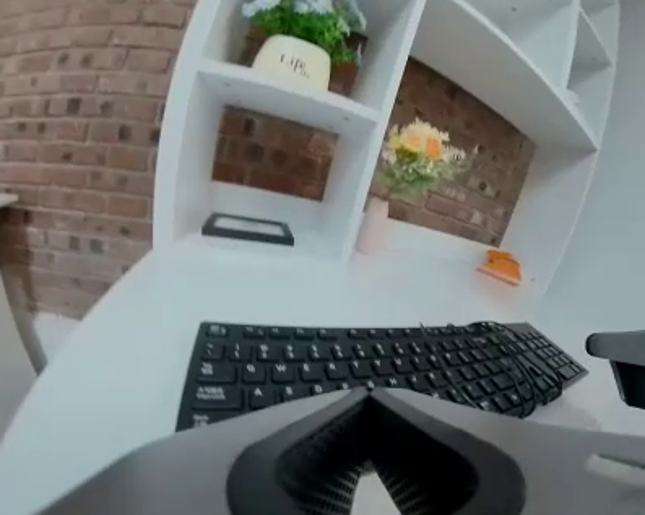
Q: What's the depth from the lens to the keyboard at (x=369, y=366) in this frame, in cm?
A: Approximately 17.6 cm.
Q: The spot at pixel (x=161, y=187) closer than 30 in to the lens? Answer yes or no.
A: Yes
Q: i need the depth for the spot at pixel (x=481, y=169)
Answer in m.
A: It's 0.740 m away.
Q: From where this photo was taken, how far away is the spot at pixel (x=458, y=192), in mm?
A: Approximately 758 mm.
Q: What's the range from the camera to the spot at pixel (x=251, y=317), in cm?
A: The spot at pixel (x=251, y=317) sits about 24.1 cm away.
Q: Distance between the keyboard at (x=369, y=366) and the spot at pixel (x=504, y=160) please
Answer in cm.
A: Close to 97.7 cm.
